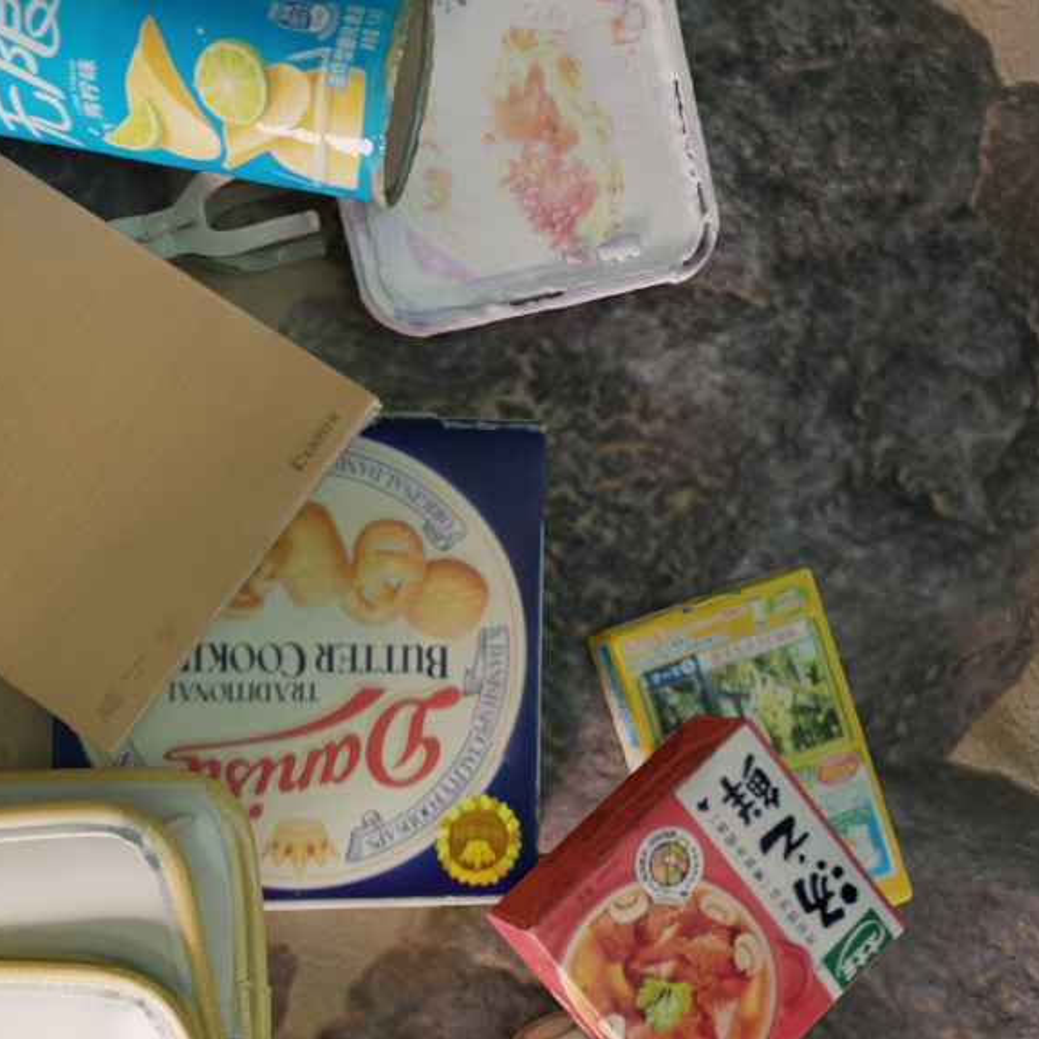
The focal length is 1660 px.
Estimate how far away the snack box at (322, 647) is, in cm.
61.3
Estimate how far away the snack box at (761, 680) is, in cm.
65.2
